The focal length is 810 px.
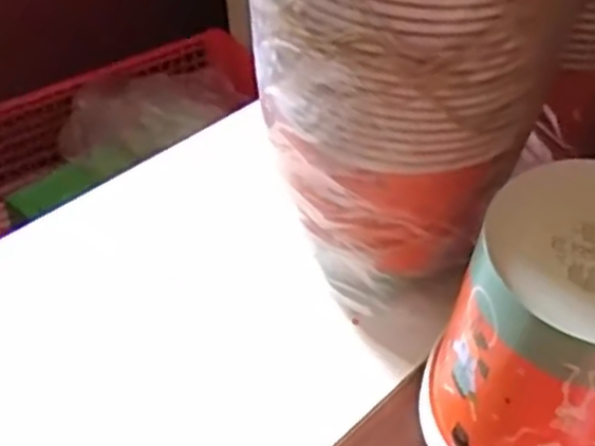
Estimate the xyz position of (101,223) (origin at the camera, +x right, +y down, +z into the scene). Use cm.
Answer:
(-15.1, 0.1, 66.9)

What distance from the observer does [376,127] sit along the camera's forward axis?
0.446 metres

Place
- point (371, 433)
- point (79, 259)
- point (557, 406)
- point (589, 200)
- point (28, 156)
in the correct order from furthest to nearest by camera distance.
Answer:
point (28, 156) > point (79, 259) > point (371, 433) > point (589, 200) > point (557, 406)

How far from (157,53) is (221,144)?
497 millimetres

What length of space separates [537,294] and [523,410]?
0.219 feet

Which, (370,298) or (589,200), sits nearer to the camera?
(589,200)

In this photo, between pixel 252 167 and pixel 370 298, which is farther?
pixel 252 167

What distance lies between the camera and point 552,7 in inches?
16.62

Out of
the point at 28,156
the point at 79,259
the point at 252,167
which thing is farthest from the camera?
the point at 28,156

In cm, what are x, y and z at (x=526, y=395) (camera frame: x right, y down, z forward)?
(11.3, 8.6, 38.7)

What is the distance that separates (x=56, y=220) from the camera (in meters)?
0.641

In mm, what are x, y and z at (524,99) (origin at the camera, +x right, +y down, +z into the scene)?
(133, -73, 461)

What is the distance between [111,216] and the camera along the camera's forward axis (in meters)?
0.671

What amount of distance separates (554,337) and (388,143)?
0.151 metres

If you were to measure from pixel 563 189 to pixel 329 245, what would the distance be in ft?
0.534

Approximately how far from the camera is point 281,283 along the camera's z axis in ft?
2.523

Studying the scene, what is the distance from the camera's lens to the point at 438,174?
0.478 metres

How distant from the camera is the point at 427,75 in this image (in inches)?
16.44

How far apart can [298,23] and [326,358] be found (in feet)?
1.409

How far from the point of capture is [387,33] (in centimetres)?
40.6

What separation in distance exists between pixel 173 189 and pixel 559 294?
406mm

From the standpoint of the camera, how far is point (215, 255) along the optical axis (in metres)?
0.735
